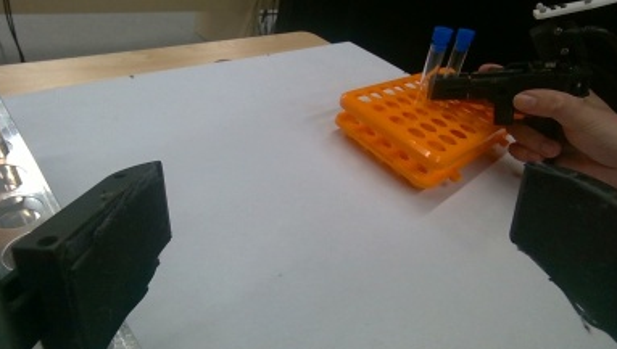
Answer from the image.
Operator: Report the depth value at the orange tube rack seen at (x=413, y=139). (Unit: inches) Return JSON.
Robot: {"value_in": 12.4}
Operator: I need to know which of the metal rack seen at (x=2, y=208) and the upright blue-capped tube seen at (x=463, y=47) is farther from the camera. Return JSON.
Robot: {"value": "upright blue-capped tube"}
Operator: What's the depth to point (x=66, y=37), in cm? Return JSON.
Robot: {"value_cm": 172.7}
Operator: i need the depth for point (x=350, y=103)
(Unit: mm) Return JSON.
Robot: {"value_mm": 348}
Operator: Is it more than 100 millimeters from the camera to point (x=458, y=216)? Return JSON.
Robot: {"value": true}
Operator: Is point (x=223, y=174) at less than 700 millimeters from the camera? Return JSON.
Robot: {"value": true}
